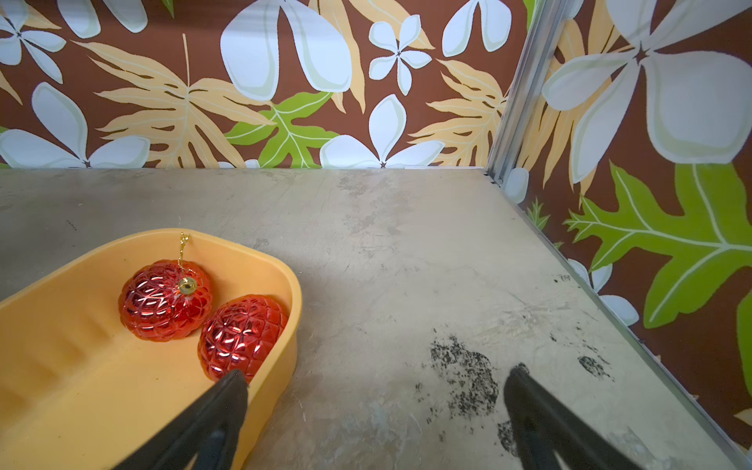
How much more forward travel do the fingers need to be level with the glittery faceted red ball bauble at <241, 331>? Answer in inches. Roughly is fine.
2
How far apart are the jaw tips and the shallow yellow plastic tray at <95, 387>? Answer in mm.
216
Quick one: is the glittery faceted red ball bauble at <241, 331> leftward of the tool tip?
yes
